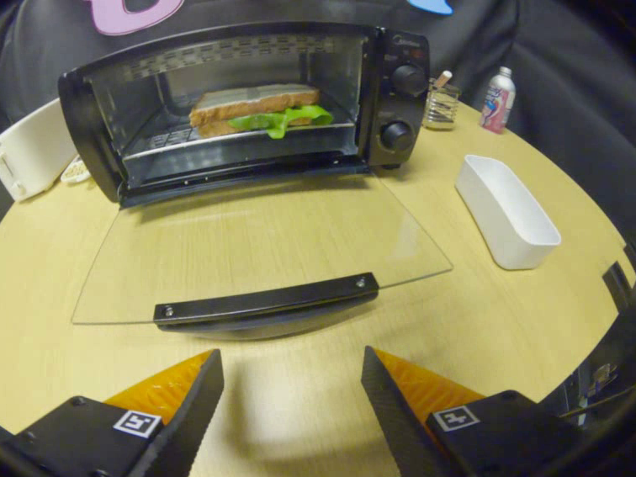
Give an estimate of the distance between point column 467, row 380 and point column 188, row 415.
[A] 0.17 meters
[B] 0.64 meters
[C] 0.33 meters
[A]
What depth would a depth sensor at the camera report for point column 188, row 415?
[A] 0.15 meters
[B] 0.22 meters
[C] 0.11 meters
[D] 0.07 meters
[D]
Which has more distance from the camera: point column 319, row 452 or point column 516, row 142?
[A] point column 516, row 142
[B] point column 319, row 452
[A]
Would point column 467, row 380 be farther from the viewpoint than point column 405, row 395?
[A] No
[B] Yes
[B]
How far is point column 484, row 294 from me, looking through this camera?
[A] 0.20 meters
[B] 0.44 meters
[C] 0.30 meters
[D] 0.67 meters
[A]
How long would a straight line from point column 516, row 142 to point column 405, row 395 be?
[A] 0.21 meters
[B] 0.38 meters
[C] 0.71 meters
[D] 1.32 meters
[C]
Depth estimate for point column 197, row 360, please.
[A] 0.19 meters
[B] 0.12 meters
[B]
